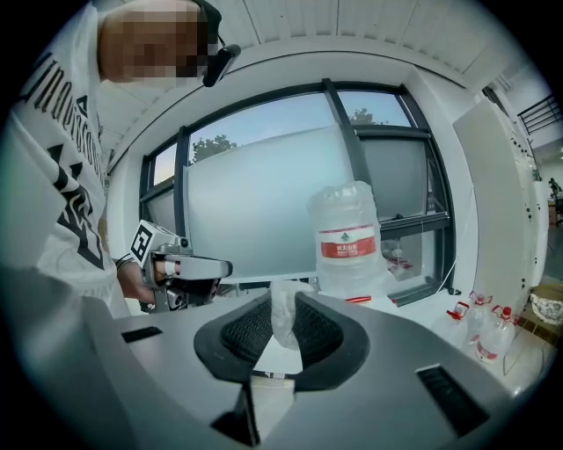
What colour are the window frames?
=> The window frames are dark grey or black.
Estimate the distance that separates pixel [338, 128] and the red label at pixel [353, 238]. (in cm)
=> My estimate is 108.9 centimeters.
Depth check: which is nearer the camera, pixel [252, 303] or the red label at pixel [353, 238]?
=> The nearer one is pixel [252, 303].
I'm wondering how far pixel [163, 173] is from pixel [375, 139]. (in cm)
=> Estimated: 246.1 centimeters.
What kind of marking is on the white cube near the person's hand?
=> It has a black-and-white square marker pattern on it.
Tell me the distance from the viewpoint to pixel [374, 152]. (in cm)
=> It's roughly 90.3 centimeters from the lens.
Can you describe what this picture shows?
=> A fisheye view over a grey gripper shows a person in a white shirt with black lettering holding a device, with a large clear plastic bottle in front of a window and more bottles off to the right.
